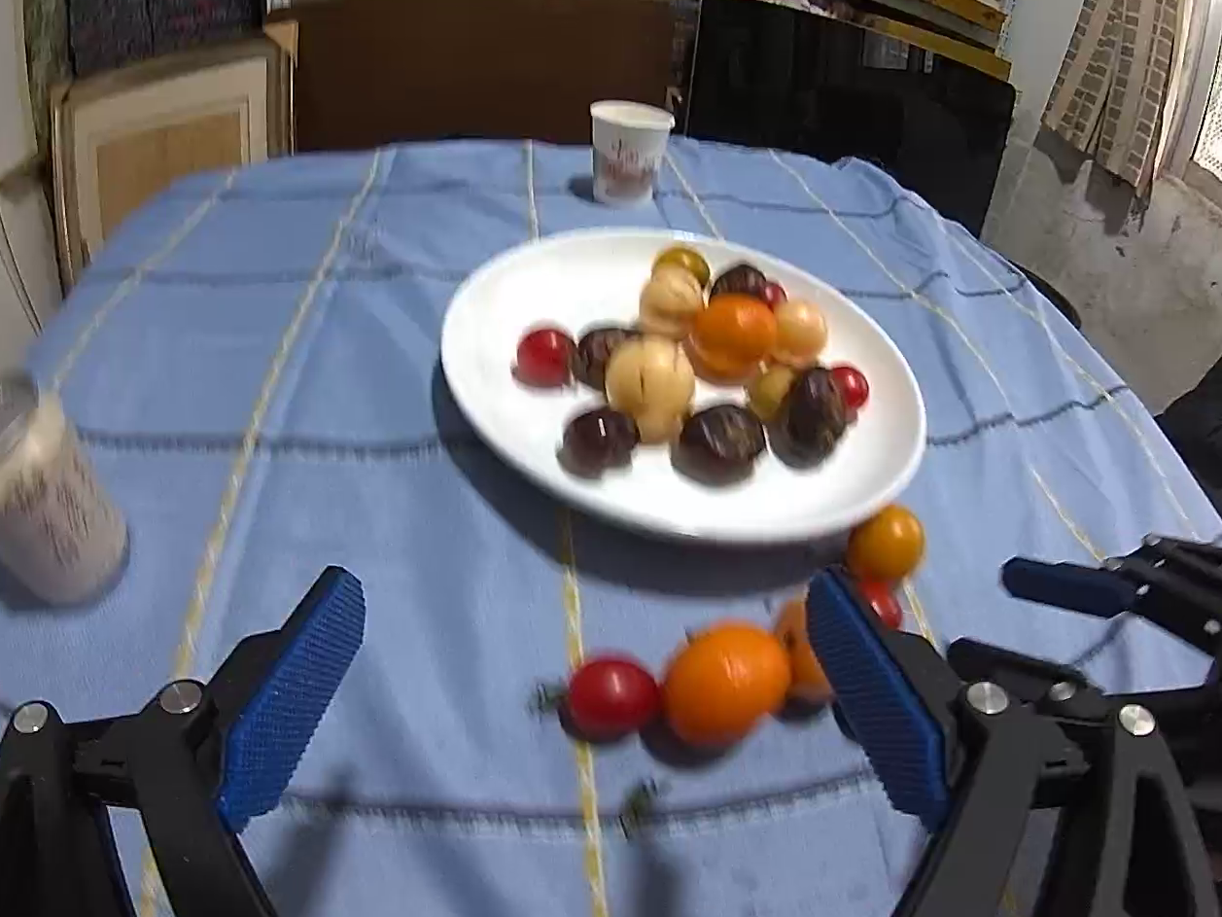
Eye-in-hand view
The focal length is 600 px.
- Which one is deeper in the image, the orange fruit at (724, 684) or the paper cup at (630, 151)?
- My answer is the paper cup.
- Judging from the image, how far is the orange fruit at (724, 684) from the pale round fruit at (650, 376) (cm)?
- Approximately 13.6 centimetres.
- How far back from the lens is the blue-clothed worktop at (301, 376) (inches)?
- Roughly 12.0 inches.
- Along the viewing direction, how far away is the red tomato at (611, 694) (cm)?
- I'd estimate 17.6 centimetres.
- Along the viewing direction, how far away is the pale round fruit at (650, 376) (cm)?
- That's 25.9 centimetres.
